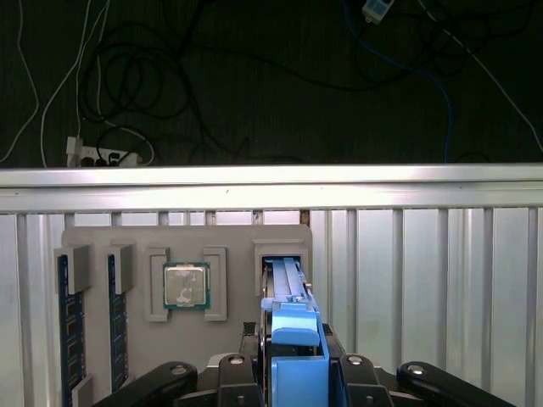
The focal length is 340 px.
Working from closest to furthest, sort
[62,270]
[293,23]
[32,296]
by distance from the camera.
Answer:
[62,270] < [32,296] < [293,23]

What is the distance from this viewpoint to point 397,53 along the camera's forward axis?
3.592 feet

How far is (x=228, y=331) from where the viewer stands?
279mm

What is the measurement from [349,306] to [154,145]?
3.199ft

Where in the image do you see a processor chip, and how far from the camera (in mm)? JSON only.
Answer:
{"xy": [186, 286], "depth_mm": 265}

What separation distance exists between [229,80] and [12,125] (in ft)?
2.433

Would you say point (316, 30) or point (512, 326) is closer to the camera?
point (512, 326)

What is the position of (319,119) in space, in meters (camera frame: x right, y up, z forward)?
(0.157, 0.289, 1.101)

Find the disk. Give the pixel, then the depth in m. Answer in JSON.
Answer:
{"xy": [288, 292], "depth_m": 0.164}

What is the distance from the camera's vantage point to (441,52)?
3.600 ft

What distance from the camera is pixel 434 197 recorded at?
0.941 feet

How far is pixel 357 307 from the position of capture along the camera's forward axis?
0.288 m

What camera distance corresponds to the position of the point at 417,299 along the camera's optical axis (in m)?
0.290

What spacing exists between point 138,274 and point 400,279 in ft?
0.725

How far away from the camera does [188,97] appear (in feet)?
3.595

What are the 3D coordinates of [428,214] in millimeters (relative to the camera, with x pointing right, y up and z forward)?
(135, -6, 288)

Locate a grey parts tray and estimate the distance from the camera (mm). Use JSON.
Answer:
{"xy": [229, 242], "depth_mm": 276}

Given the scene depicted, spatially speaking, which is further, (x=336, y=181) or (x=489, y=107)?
(x=489, y=107)

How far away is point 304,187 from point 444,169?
121 mm

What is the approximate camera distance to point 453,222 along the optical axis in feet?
0.946
